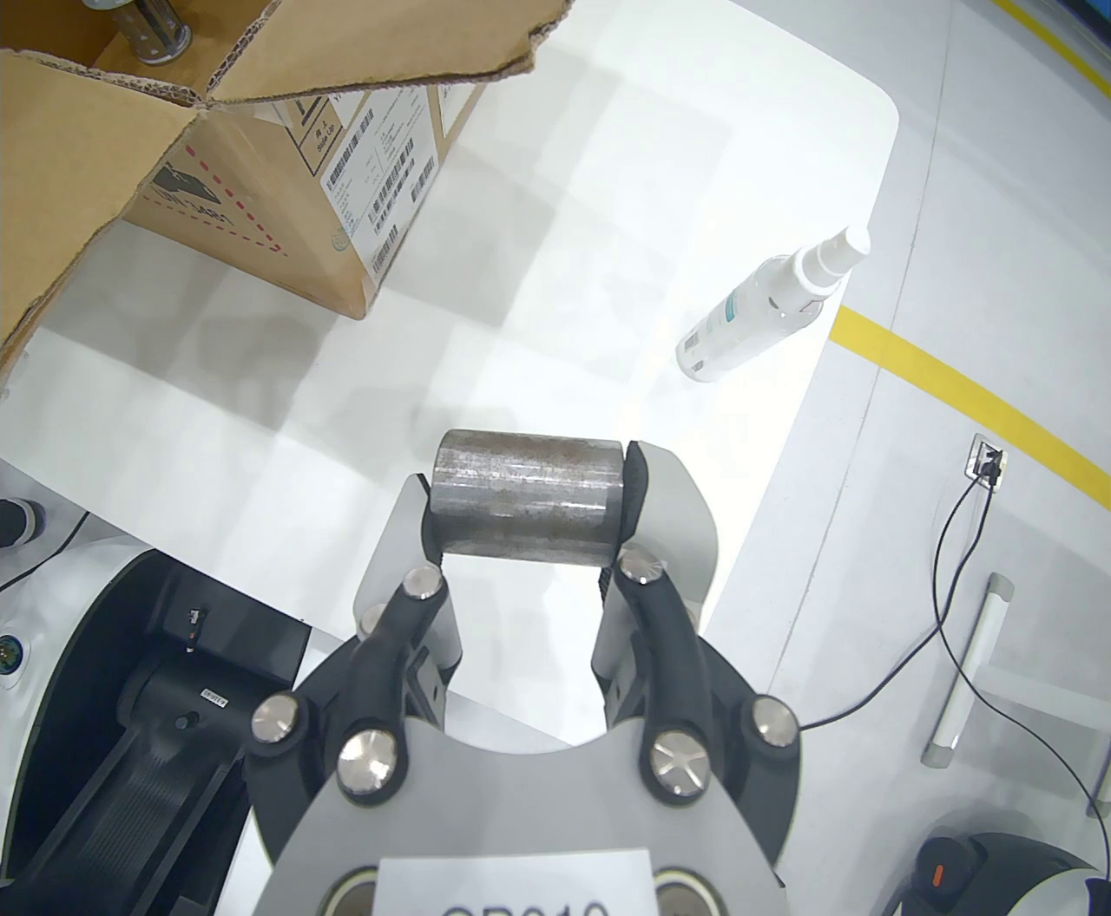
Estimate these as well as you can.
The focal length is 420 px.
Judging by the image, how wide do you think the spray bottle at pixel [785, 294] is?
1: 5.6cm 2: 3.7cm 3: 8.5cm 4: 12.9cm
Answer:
2
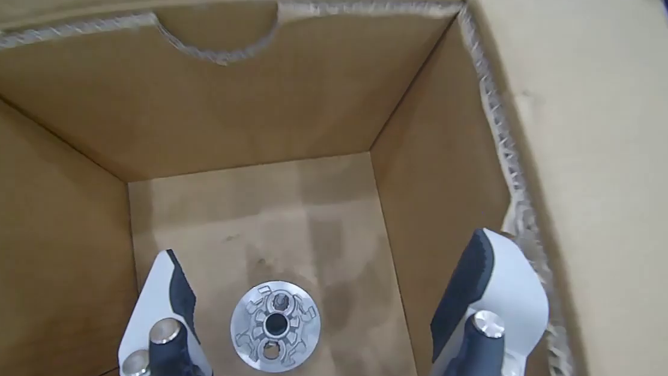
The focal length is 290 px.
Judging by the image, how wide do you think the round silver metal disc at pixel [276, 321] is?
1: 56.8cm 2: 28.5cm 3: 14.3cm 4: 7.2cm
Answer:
4
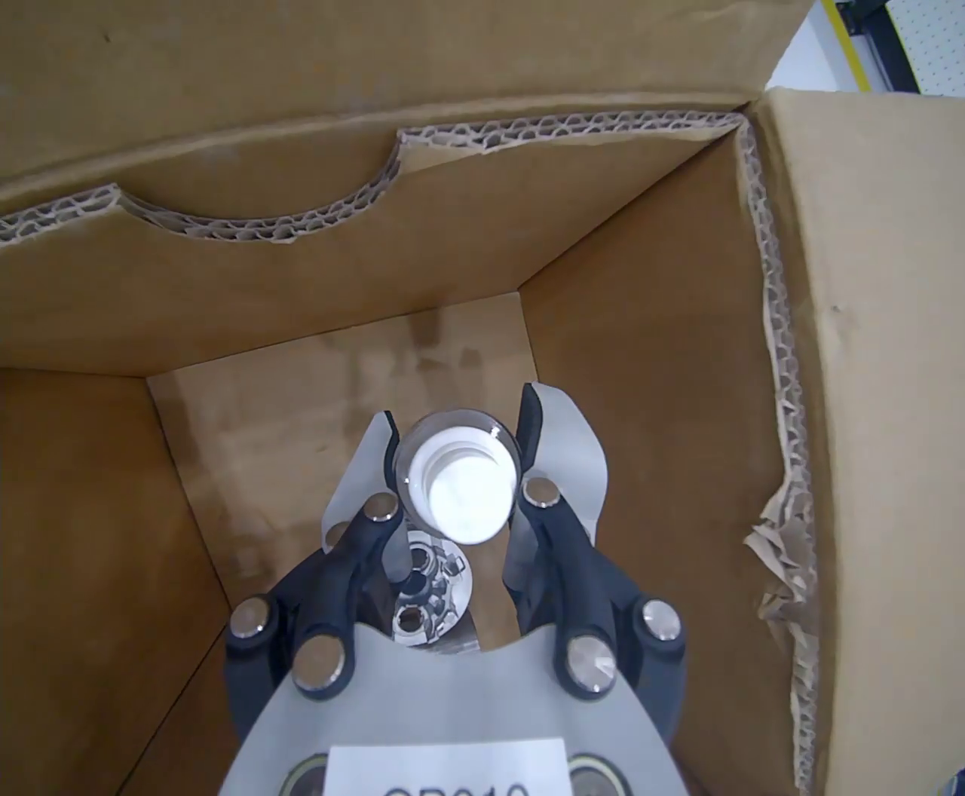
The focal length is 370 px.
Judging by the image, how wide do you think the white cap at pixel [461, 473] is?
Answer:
2.7cm
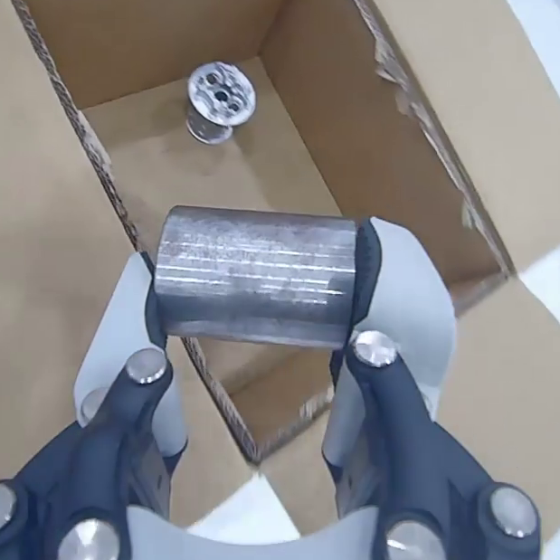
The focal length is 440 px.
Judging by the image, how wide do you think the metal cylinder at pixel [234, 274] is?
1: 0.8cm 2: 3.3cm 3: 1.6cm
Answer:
2
